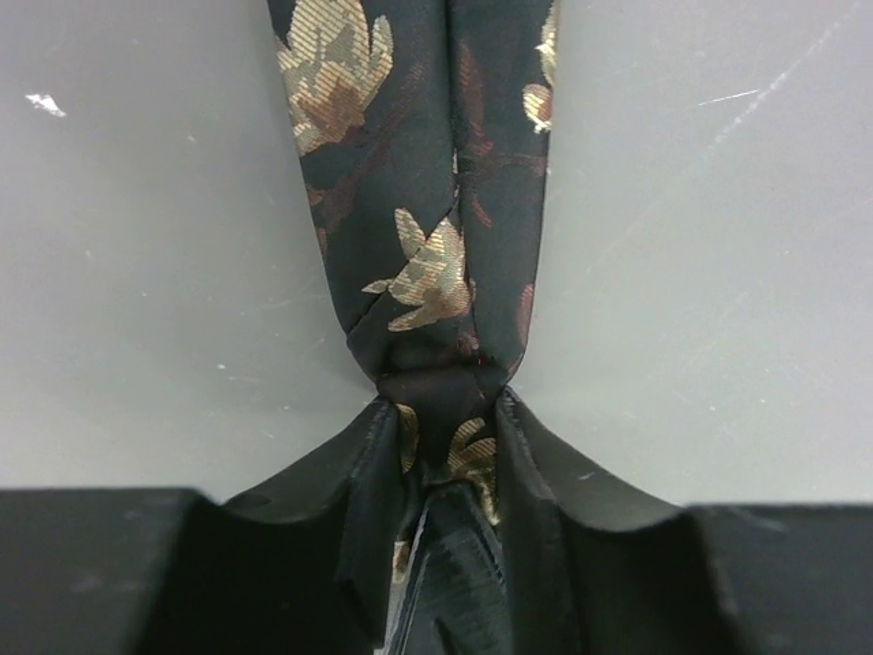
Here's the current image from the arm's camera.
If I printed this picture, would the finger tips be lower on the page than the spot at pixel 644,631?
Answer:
No
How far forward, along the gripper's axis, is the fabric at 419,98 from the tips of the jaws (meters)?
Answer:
Roughly 0.015m
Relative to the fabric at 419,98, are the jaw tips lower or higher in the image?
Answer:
Lower
